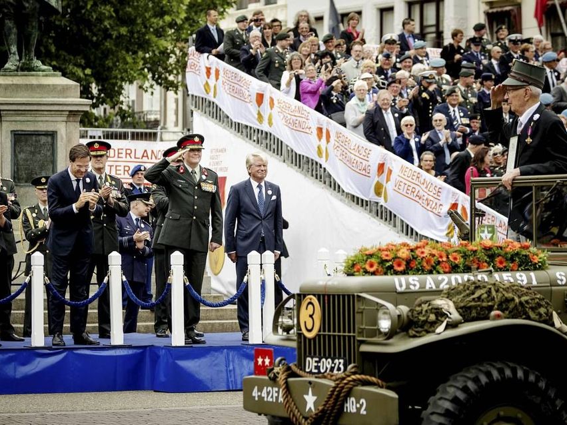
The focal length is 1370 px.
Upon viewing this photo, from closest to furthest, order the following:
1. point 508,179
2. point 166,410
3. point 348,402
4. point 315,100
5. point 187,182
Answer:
point 348,402 < point 508,179 < point 166,410 < point 187,182 < point 315,100

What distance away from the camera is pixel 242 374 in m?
14.4

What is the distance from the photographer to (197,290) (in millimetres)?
15098

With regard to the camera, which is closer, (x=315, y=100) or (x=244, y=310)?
(x=244, y=310)

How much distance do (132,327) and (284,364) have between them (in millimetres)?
7769

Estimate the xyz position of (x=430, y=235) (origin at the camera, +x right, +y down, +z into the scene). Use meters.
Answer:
(2.11, 0.33, 19.73)

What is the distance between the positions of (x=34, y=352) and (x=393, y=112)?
945 cm

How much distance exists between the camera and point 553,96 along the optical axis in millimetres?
25917

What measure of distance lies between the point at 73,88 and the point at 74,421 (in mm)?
7354

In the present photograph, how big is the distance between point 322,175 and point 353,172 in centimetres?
99

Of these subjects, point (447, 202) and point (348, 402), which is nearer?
point (348, 402)

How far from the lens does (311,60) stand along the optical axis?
2459 centimetres

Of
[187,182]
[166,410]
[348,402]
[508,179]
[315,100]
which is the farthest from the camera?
[315,100]

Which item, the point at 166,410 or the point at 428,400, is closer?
the point at 428,400

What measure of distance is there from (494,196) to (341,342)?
2.04 metres

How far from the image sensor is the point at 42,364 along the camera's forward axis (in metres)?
13.9

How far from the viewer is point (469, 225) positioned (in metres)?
10.7

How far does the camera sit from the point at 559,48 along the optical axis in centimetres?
4212

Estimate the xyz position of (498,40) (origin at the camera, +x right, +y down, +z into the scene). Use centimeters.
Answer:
(458, -366, 2919)

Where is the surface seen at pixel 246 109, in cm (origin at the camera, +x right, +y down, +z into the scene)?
(-63, -178, 2370)

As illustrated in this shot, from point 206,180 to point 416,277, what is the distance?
663 centimetres

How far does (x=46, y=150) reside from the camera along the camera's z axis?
18161 millimetres

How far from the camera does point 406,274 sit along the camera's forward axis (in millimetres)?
9153
